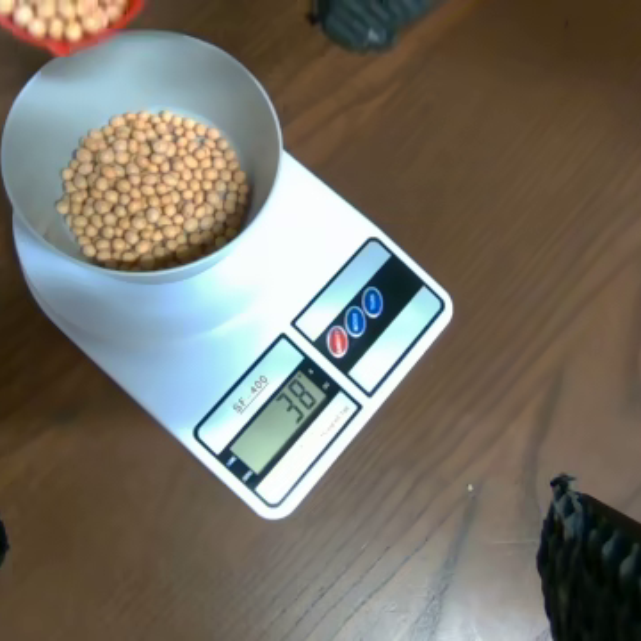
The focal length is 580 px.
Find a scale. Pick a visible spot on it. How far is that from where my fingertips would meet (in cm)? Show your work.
Where the fingertips would meet: pixel (267, 525), depth ≈ 9.5 cm
Scale: pixel (287, 305), depth ≈ 29.7 cm
Forward = object depth - fingertip depth = 29.7 - 9.5 = 20.2 cm
Right of the fingertips ≈ 0.8 cm
Down from the fingertips ≈ -4.2 cm
Distance = √(forward² + right² + down²) = √(20.2² + 0.8² + (-4.2)²) = 20.6 cm
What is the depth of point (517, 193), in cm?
35.1
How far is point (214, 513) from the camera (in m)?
0.289
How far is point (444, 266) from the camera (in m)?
0.334
